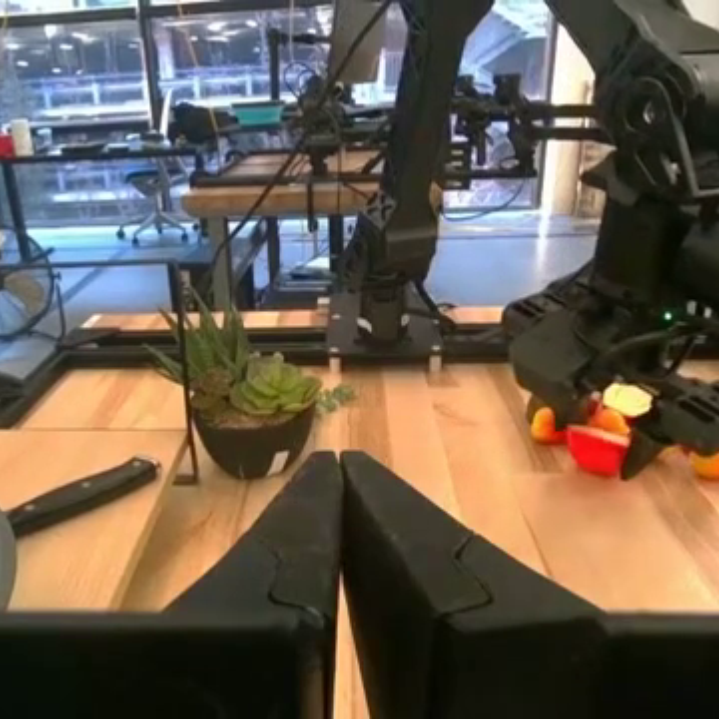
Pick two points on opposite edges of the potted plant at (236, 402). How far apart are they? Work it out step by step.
True size ~ 9.1 cm
Endpoints: (206, 448), (269, 355)
Apparent size = sqrt((269 - 206)**2 + (448 - 355)**2) = 112 px
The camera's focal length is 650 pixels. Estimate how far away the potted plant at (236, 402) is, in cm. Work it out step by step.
Distance from the camera = focal length * true size / apparent size = 650 * 9.1 / 112 = 52.8 cm
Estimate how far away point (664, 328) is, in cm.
40.3
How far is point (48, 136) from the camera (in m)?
3.770
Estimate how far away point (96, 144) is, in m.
3.604
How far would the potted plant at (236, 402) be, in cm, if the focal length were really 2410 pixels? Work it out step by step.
Distance from the camera = focal length * true size / apparent size = 2410 * 9.1 / 112 = 195.8 cm
